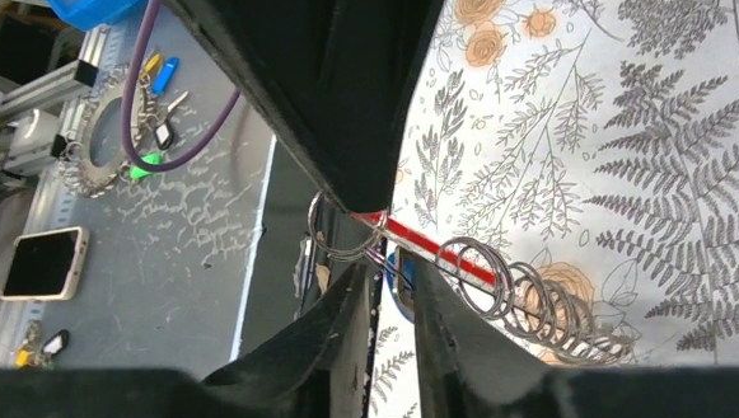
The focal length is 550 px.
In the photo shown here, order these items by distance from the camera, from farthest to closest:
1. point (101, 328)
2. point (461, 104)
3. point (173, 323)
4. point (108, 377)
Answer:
point (101, 328)
point (173, 323)
point (461, 104)
point (108, 377)

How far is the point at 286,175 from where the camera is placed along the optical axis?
0.439m

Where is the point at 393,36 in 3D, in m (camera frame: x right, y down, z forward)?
(0.006, -0.041, 0.129)

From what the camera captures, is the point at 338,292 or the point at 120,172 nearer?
the point at 338,292

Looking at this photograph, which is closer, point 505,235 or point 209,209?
point 505,235

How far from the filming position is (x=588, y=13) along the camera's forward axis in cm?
32.3

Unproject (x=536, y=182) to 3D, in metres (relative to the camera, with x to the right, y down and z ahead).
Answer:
(0.096, -0.015, 0.311)

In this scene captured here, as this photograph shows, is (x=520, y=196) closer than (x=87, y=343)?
Yes

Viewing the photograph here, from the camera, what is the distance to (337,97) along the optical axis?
126mm

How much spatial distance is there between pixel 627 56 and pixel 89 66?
0.685 m

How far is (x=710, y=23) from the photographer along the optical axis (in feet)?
0.907

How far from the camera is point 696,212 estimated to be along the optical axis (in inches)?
10.05

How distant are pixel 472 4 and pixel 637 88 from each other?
139 mm

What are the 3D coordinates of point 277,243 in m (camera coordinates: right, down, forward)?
(-0.069, 0.026, 0.422)

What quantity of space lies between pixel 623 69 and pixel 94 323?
0.521 m

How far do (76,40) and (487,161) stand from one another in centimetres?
287.8

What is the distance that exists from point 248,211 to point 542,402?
16.97 inches

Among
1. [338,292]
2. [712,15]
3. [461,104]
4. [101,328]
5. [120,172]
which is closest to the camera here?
[338,292]

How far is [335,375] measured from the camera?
0.300ft

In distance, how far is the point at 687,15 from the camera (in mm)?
285

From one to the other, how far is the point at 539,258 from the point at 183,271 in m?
0.319

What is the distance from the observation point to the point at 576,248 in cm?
28.6

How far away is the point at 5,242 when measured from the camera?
2.745 ft
